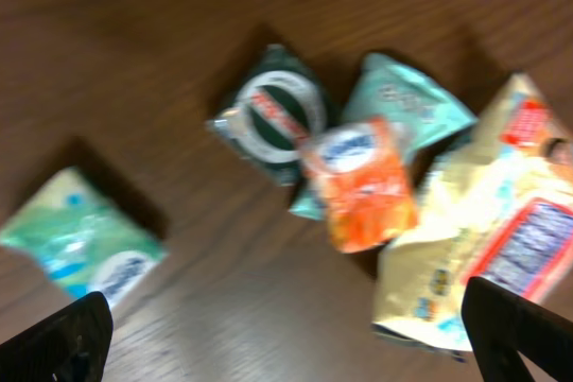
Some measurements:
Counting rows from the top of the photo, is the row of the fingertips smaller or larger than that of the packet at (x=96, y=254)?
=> Larger.
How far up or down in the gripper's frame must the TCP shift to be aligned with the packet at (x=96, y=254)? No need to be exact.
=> Down 38 millimetres.
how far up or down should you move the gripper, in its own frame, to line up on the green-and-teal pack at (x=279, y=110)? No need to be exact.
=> Up 27 millimetres.
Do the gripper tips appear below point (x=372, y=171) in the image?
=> Yes.
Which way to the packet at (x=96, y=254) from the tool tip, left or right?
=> Left.
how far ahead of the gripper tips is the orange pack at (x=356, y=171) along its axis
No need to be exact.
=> Around 113 millimetres.
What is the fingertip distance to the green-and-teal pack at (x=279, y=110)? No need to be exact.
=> Around 143 millimetres.
